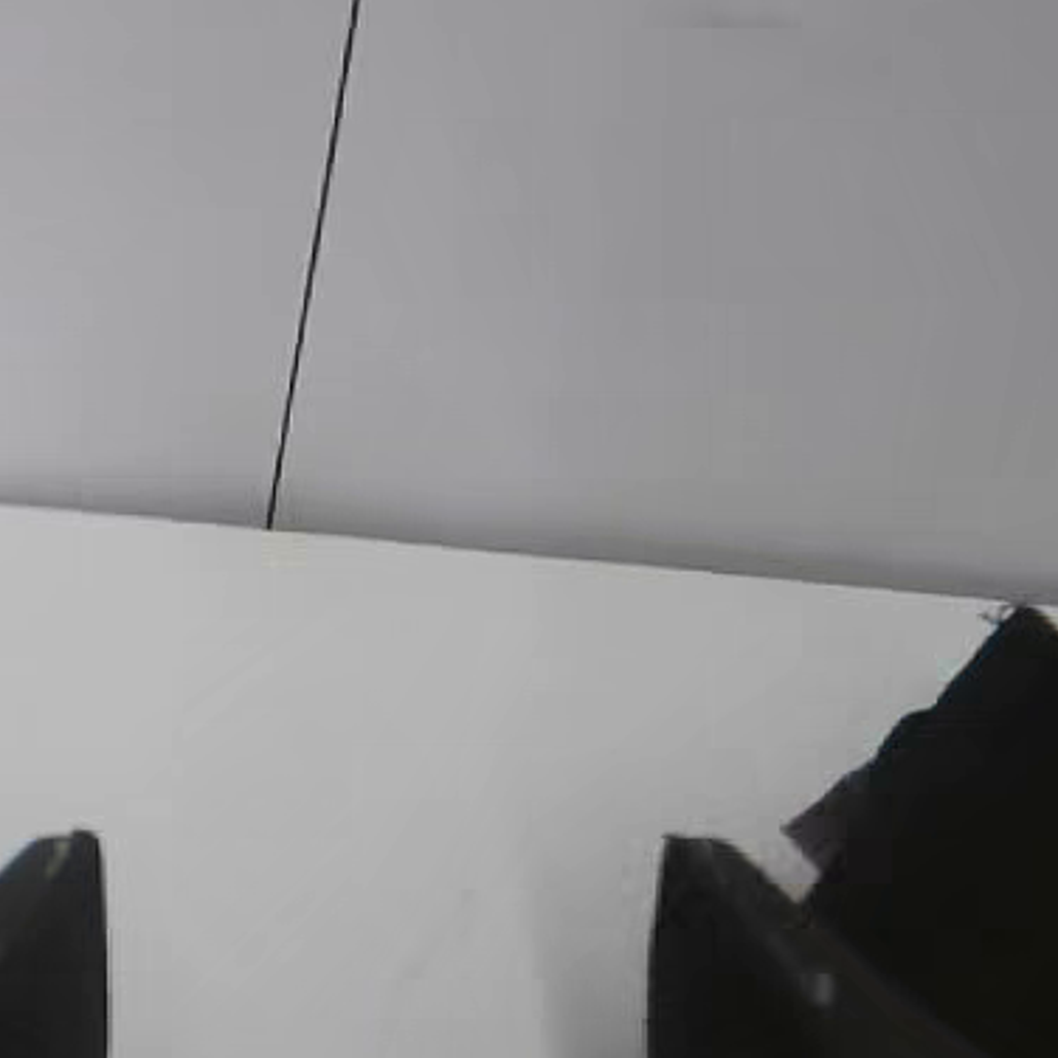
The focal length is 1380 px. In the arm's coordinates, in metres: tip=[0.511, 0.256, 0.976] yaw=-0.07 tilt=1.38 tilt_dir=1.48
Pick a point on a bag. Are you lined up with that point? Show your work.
Bag: pixel (1056, 870)
Spot straight below the gripper: below the picture
Error right in the picture ≈ 0.131 m
Error up in the picture ≈ 0.098 m
Picture right, in the arm's axes = (cos(yaw), sin(yaw)) = (cos(-0.07), sin(-0.07)) = (0.998, -0.070)
Picture up, in the arm's axes = (-sin(yaw), cos(yaw)) = (0.070, 0.998)
Move = error right × picture right + error up × picture up = 0.131 × (0.998, -0.070) + 0.098 × (0.070, 0.998) = (0.138, 0.089) m
Goal = tip + move = (0.511, 0.256) + (0.138, 0.089) = (0.649, 0.345) m
Length of the move = √(0.138² + 0.089²) = 0.164 m
Lined up (within 0.02 m)? 0.164 ≥ 0.02, so no
